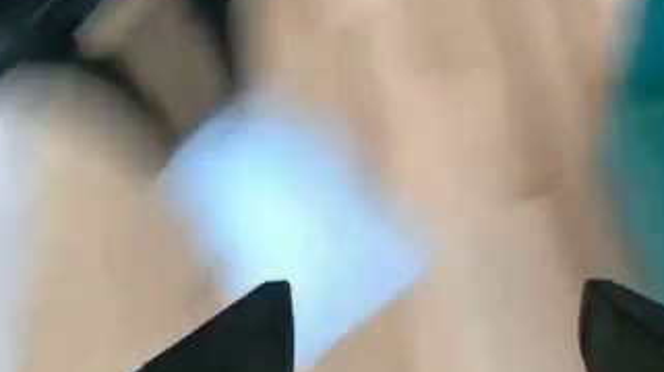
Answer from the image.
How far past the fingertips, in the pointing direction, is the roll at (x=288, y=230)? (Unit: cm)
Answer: Roughly 28.9 cm.
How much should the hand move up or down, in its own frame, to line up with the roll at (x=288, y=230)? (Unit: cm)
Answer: Down: 10.7 cm.
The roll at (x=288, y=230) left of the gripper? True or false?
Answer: True.
